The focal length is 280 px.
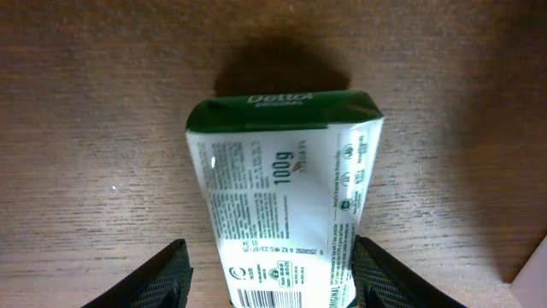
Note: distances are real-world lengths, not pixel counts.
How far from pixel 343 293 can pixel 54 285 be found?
0.163 meters

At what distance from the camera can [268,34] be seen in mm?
88

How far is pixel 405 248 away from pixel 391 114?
0.074m

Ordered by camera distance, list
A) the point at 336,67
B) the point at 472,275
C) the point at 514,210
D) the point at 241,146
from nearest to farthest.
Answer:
the point at 241,146, the point at 336,67, the point at 514,210, the point at 472,275

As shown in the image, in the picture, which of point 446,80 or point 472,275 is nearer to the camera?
point 446,80

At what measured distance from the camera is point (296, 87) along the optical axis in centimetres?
9.7

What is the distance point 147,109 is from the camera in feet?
0.334

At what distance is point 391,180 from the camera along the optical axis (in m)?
0.116

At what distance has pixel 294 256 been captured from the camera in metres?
0.091

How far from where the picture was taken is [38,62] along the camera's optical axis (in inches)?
3.69

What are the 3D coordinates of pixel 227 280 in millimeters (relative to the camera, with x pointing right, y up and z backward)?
(-17, -46, -100)

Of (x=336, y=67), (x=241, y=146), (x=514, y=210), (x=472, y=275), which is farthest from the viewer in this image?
(x=472, y=275)

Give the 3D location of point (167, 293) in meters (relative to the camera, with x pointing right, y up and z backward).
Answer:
(-0.030, -0.038, -0.076)

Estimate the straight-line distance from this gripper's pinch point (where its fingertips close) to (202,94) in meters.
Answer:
0.060

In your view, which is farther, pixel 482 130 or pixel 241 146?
pixel 482 130

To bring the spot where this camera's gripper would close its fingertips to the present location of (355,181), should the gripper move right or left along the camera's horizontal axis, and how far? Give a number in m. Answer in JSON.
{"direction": "right", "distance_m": 0.024}

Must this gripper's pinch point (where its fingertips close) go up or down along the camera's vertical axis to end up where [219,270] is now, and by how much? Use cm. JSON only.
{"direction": "down", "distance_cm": 2.8}

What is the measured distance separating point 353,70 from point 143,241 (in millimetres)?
125

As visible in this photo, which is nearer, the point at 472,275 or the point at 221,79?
the point at 221,79

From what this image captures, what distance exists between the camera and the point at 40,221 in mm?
131

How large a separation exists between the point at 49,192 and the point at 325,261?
12.3 cm

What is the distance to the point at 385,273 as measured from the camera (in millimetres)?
69

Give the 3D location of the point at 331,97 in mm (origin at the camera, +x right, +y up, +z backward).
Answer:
(16, 16, -77)

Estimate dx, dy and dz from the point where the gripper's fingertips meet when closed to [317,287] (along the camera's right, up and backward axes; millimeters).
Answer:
(17, -15, -5)

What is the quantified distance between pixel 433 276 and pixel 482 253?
0.027 meters

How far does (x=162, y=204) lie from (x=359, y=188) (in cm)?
8.9

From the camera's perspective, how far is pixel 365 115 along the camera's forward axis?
2.76 inches
